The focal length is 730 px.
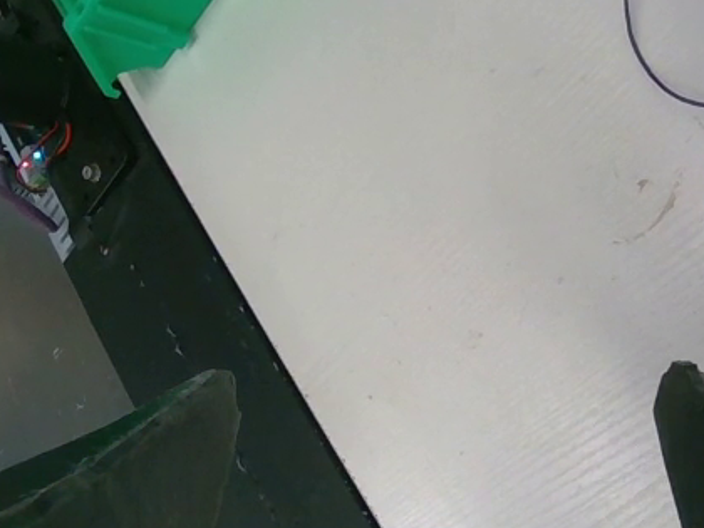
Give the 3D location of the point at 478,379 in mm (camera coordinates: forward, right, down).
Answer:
(373, 67, 61)

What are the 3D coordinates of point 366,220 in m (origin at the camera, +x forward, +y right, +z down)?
(0.416, 0.010, -0.025)

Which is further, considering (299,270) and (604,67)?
(299,270)

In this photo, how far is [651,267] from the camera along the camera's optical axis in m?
0.320

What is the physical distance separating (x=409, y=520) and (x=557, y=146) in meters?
0.219

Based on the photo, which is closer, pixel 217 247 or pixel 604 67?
pixel 604 67

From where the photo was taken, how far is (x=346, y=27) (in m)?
0.425

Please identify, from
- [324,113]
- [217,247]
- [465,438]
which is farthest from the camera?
[217,247]

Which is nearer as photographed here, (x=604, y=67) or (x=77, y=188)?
(x=604, y=67)

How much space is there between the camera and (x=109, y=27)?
0.456m

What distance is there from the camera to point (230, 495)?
1.578 feet

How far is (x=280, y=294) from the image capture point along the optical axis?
454 mm

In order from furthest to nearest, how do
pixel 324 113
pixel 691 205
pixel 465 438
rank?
pixel 324 113, pixel 465 438, pixel 691 205

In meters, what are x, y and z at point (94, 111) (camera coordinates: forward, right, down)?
(0.552, -0.181, -0.109)

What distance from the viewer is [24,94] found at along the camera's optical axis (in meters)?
0.544

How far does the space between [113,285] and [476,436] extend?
30.3 cm

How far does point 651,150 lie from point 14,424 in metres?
0.548

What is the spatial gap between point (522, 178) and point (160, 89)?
277 millimetres

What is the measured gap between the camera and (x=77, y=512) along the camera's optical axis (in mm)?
90

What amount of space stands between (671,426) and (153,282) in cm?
43.9

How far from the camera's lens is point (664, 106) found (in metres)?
0.317

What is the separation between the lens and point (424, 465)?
0.393m

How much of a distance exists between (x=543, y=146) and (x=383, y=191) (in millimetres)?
97
